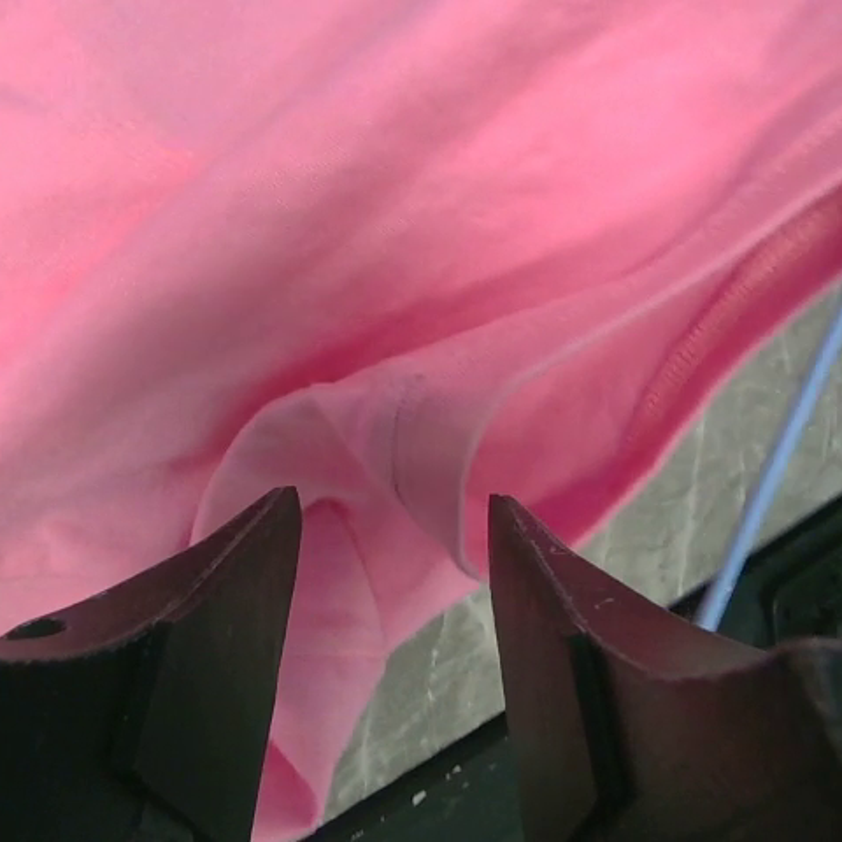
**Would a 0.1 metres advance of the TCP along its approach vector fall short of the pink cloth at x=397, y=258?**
No.

